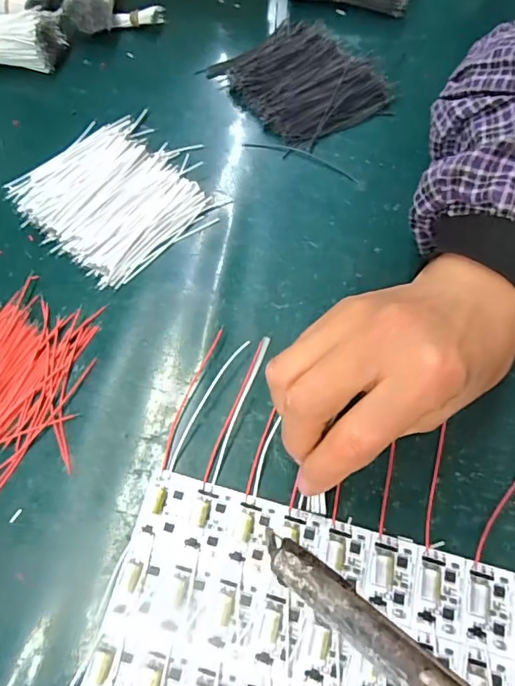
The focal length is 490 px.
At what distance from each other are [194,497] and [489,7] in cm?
57.1

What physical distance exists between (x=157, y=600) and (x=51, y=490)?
0.075 metres

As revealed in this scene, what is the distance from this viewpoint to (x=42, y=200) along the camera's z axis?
0.306 m

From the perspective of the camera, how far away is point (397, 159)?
1.088 ft

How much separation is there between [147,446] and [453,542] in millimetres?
159

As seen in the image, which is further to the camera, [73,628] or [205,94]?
[205,94]

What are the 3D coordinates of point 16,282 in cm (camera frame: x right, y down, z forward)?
(-14.7, -3.7, 29.4)

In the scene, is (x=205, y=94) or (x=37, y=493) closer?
(x=37, y=493)

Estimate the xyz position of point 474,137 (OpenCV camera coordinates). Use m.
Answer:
(0.124, -0.118, 0.278)

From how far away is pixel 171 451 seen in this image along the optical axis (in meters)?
0.264

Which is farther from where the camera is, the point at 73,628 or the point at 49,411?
the point at 49,411

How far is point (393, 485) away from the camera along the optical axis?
0.261 m

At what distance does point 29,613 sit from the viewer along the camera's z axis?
0.774 feet

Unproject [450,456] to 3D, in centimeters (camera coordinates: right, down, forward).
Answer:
(10.1, 5.8, 26.7)

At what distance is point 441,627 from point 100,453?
0.181 m

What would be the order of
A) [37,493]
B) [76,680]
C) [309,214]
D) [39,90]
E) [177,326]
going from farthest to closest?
[39,90] → [309,214] → [177,326] → [37,493] → [76,680]

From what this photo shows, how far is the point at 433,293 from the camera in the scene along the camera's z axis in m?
0.229

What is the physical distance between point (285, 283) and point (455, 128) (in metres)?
0.137

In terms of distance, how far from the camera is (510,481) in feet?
0.861

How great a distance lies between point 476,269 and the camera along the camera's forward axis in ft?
0.789

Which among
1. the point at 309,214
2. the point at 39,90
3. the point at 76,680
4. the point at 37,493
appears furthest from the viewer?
the point at 39,90

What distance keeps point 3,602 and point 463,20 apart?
0.654 metres

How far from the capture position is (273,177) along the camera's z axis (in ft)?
1.081
